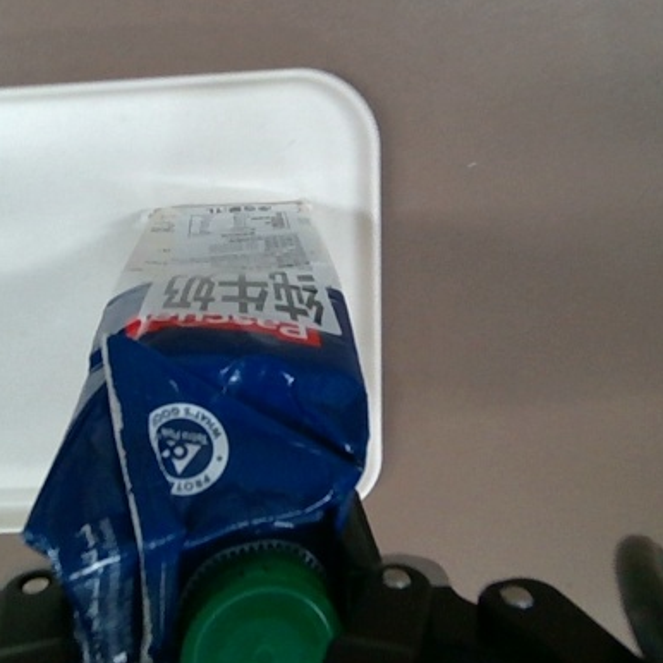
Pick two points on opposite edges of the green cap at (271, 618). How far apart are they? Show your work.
Actual size ≈ 2.5 cm
Edge pixels: (188, 618), (337, 618)
Size in the image = 337 - 188 = 149 px
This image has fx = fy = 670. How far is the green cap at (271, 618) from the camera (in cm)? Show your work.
Depth = focal length × actual size / size in the image = 670 × 2.5 / 149 = 11.2 cm
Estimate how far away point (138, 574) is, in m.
0.111
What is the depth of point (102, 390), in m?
0.125
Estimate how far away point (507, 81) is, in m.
0.284
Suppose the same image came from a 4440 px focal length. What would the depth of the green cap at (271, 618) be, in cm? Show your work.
Depth = focal length × actual size / size in the image = 4440 × 2.5 / 149 = 74.5 cm
